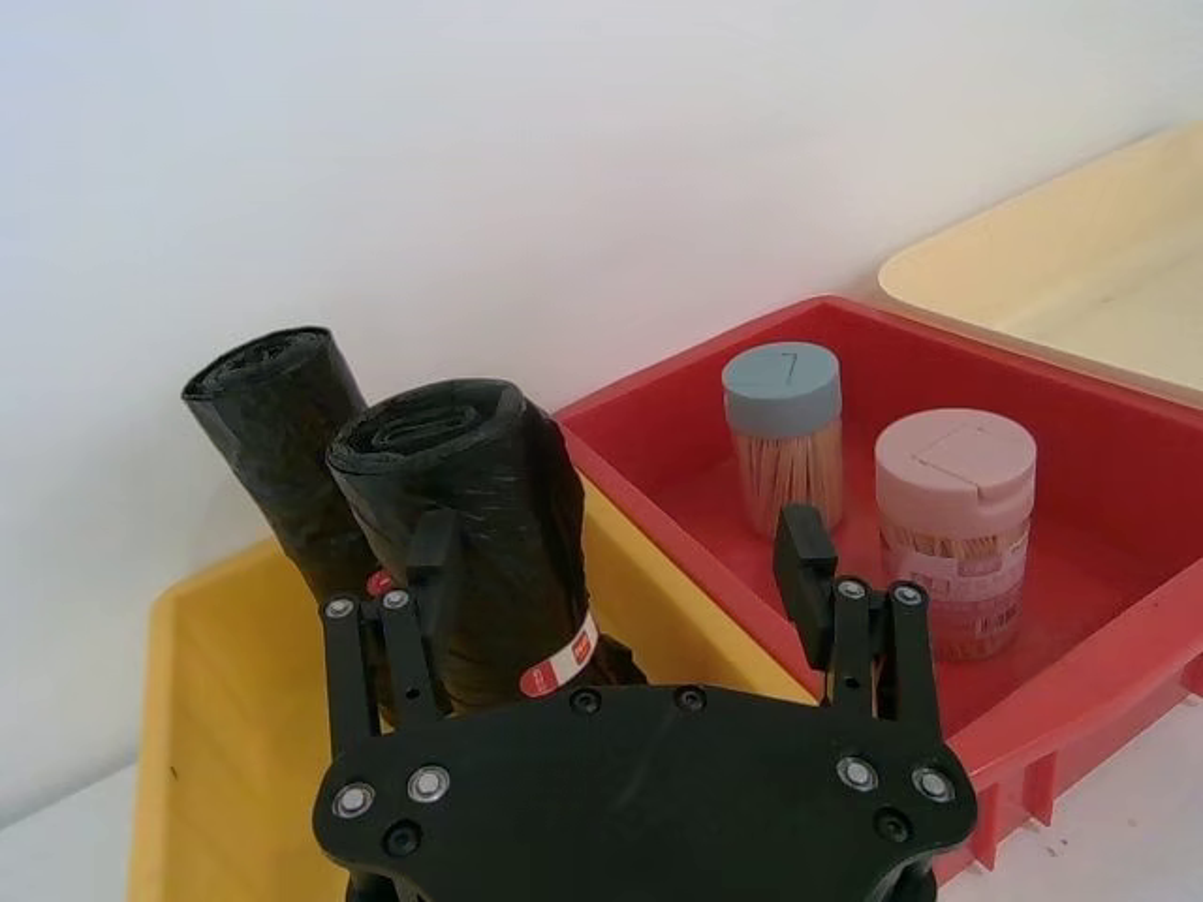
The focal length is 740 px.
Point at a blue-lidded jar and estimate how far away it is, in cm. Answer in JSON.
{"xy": [784, 433], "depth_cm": 30.0}
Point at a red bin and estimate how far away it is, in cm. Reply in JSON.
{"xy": [1053, 735], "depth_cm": 17.5}
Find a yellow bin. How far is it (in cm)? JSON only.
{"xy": [209, 754], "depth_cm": 25.9}
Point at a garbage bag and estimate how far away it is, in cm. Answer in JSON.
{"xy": [472, 528], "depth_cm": 16.6}
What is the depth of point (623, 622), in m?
0.276
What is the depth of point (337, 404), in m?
0.239
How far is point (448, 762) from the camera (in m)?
0.109
